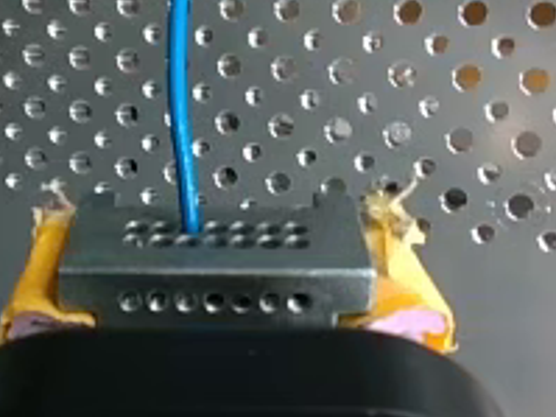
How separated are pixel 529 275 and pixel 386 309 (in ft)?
0.651

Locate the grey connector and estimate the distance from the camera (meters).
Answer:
(208, 272), 0.107 meters

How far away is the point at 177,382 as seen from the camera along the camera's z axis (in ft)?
0.268

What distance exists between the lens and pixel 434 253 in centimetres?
30.7

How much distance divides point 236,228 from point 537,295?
0.207m

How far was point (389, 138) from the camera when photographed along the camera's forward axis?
303 millimetres

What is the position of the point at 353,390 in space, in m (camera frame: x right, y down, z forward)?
(0.007, 0.018, 0.082)

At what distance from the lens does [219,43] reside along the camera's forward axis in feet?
0.998

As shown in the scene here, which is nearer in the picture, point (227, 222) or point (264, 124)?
point (227, 222)

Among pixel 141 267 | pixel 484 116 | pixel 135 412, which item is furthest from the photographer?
pixel 484 116

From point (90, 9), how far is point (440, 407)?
10.42 inches

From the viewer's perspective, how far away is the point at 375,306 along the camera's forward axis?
0.372ft

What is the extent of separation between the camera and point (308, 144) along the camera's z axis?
30.7cm

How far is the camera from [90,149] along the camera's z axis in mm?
320

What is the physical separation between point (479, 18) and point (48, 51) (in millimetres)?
159

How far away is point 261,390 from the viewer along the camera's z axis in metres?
0.081

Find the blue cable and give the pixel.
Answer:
[183,26]

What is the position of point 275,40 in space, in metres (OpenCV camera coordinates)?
(-0.001, -0.060, 0.301)

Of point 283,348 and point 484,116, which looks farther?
point 484,116
